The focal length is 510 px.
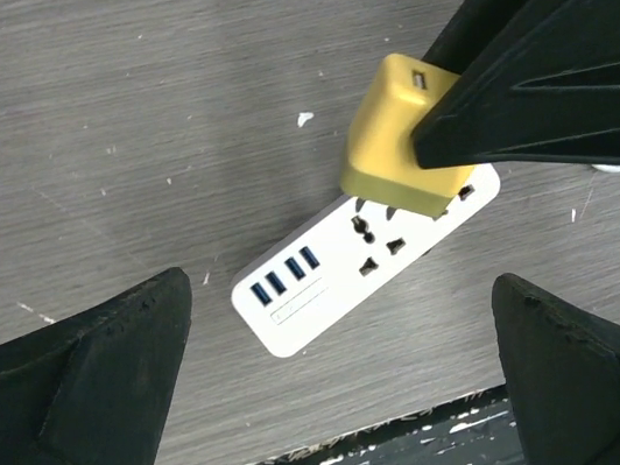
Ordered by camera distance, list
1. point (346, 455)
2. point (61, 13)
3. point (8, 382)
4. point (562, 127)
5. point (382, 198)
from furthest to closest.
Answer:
1. point (346, 455)
2. point (61, 13)
3. point (382, 198)
4. point (562, 127)
5. point (8, 382)

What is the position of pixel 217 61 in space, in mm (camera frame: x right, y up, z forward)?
(-50, 94, 280)

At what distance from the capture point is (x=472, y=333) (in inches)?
12.29

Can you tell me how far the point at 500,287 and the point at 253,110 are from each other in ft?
0.616

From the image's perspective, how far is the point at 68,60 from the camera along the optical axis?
27.1cm

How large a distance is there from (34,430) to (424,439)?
0.279 metres

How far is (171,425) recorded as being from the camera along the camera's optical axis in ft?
0.965

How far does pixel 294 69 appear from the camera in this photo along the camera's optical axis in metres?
0.285

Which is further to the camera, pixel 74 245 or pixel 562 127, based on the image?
pixel 74 245

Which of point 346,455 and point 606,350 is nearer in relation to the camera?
point 606,350

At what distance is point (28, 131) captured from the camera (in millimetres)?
272

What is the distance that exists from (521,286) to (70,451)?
10.5 centimetres

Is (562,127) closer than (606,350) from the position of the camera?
No

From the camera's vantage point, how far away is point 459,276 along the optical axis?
12.13 inches

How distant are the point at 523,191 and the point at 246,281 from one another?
7.14 inches

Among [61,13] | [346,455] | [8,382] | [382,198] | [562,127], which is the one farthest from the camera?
[346,455]

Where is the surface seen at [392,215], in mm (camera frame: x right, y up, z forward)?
(45, 9, 267)

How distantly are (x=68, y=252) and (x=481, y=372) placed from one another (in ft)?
0.835

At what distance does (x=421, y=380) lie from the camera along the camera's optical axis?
311 mm

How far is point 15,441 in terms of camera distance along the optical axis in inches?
3.00

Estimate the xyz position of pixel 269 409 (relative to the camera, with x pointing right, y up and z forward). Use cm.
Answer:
(-2.3, -10.4, 30.1)

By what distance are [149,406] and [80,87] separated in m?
0.207

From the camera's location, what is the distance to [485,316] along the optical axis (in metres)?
0.313
